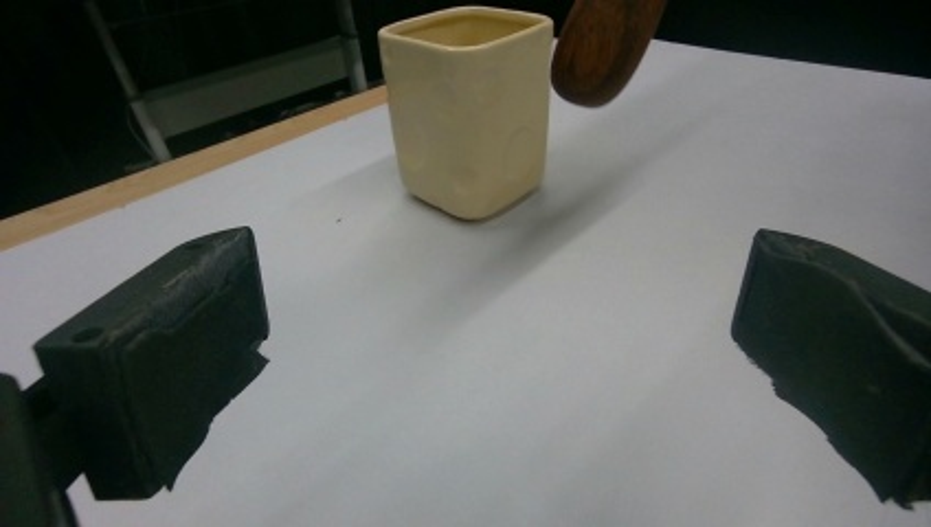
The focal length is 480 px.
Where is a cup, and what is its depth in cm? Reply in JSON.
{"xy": [464, 53], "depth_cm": 24.0}
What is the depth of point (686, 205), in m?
0.318
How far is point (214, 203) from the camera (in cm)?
35.3
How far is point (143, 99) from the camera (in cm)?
138.0
